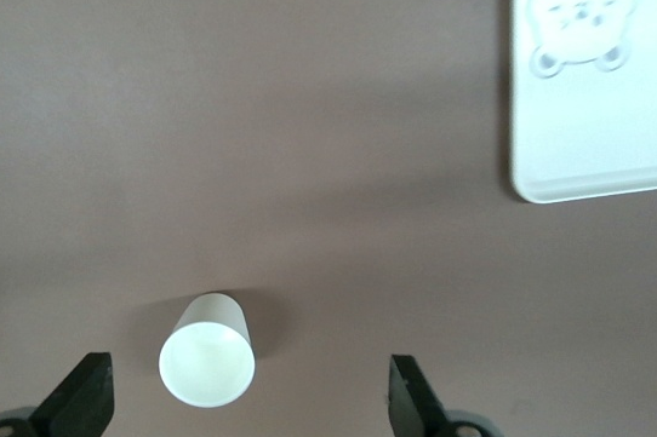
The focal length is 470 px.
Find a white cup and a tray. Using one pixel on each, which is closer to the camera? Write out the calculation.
White cup: pixel (207, 350), depth ≈ 38.7 cm
Tray: pixel (586, 167), depth ≈ 44.9 cm
Compare the depths: 38.7 < 44.9
Closer: white cup
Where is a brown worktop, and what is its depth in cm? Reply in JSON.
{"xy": [192, 88], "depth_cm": 41.1}
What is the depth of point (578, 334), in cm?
49.7
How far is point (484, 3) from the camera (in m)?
0.414
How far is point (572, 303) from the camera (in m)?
0.488
